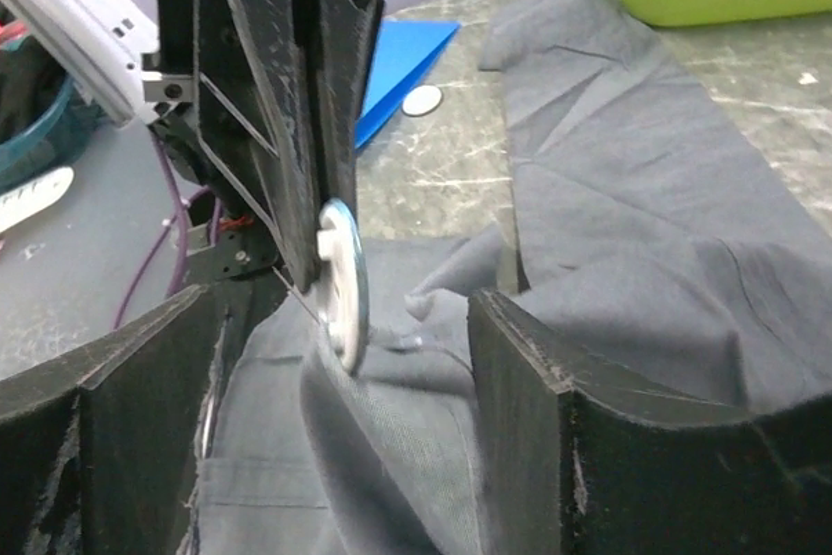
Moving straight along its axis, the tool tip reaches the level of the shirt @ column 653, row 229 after 186 mm.
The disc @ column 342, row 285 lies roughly 4 mm from the fingertips.
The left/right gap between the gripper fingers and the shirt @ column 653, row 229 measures 207 mm to the right.
